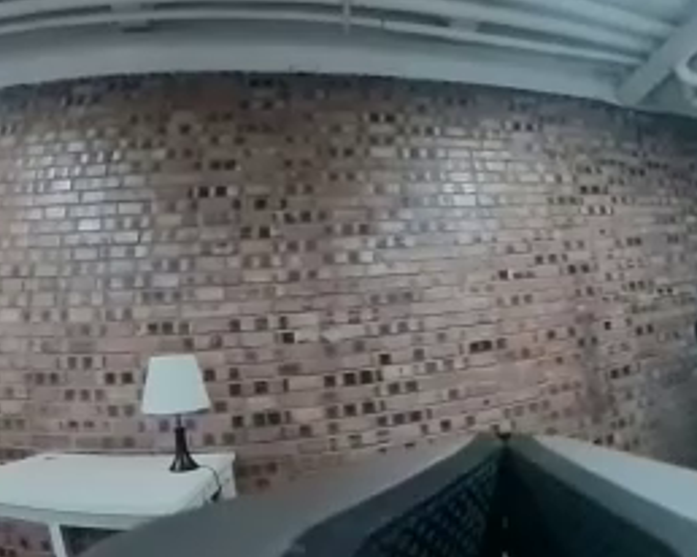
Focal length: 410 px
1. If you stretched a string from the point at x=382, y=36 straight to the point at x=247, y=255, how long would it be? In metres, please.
1.31 m
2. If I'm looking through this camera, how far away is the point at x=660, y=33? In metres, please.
1.52 m
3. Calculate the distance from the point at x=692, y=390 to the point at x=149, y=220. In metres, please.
2.76 m
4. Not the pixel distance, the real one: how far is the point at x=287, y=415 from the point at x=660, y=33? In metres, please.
2.63 m
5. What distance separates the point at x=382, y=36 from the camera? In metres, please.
1.96 m
